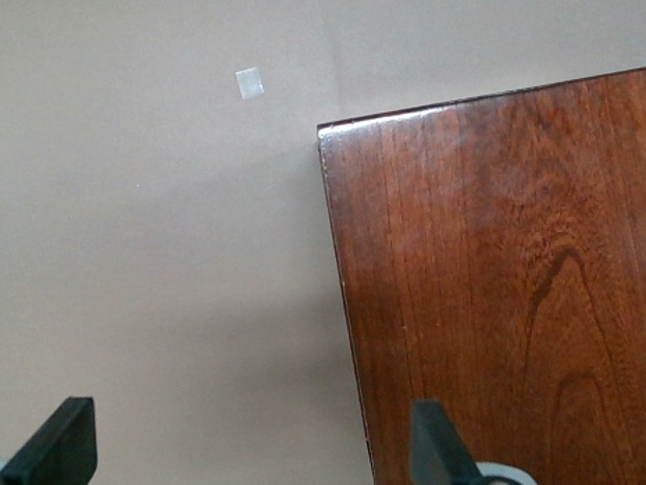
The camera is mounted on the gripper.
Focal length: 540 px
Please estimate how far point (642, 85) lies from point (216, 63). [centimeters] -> roughly 39.3 centimeters
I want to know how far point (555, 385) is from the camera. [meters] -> roughly 0.396 meters
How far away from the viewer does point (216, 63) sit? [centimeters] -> roughly 56.7 centimeters
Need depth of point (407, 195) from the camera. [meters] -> roughly 0.376 meters
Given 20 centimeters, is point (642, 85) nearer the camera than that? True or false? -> false
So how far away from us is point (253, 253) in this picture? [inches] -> roughly 23.4 inches
